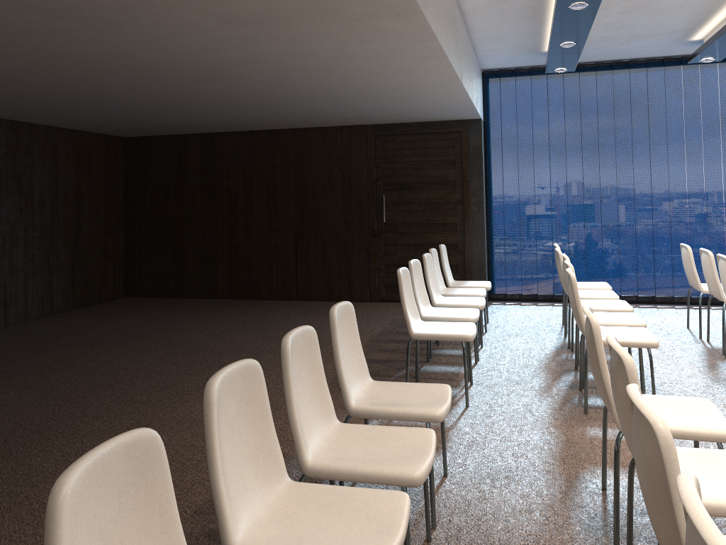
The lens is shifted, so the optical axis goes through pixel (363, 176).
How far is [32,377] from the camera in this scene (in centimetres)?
511

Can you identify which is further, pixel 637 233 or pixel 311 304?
pixel 311 304

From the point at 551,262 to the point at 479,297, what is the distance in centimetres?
280

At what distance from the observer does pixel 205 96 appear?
6.13 metres

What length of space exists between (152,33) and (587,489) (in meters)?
3.48

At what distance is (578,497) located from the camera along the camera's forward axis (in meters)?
2.88

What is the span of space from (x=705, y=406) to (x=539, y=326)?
160 inches

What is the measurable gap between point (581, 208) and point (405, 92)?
339 centimetres

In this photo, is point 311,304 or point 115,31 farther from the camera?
point 311,304

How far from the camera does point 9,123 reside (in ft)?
24.5

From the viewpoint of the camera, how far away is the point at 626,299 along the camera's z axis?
313 inches

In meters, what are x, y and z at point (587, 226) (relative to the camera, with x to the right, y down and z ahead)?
(2.92, 0.65, 8.10)

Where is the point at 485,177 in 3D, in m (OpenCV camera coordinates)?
(1.69, 0.01, 8.56)

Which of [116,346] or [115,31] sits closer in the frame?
[115,31]

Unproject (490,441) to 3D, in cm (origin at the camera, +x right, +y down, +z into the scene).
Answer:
(73, 152, 358)

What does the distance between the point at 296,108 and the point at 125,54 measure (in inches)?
113

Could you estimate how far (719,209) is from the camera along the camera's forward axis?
7.73 meters

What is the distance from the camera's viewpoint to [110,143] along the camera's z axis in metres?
9.28

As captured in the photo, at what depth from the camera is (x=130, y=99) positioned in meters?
6.24

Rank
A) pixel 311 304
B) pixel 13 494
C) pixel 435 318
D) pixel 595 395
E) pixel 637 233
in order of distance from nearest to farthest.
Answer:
pixel 13 494 < pixel 595 395 < pixel 435 318 < pixel 637 233 < pixel 311 304

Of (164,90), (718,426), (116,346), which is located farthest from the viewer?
(116,346)

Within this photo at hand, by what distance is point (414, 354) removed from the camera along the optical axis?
18.5 feet

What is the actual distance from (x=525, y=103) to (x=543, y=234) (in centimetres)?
177
